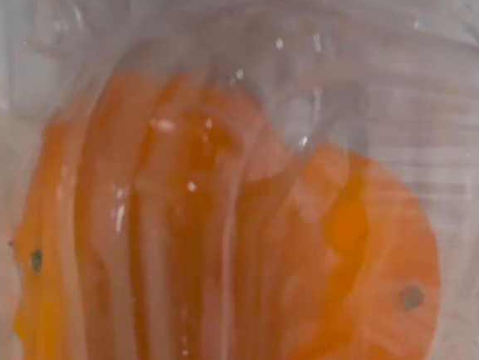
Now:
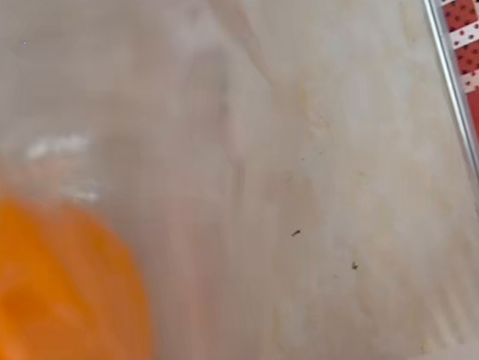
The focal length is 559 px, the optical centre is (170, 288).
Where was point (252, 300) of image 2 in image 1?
out of view
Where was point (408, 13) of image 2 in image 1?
out of view
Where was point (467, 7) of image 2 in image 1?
out of view
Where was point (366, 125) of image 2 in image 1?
out of view
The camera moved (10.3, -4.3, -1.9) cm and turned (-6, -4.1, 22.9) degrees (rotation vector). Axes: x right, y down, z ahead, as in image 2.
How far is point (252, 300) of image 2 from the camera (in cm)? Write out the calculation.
In image 1: out of view, so can't triangulate
Depth: about 27.9 cm
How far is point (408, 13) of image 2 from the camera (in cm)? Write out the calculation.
In image 1: out of view, so can't triangulate
Depth: about 35.2 cm
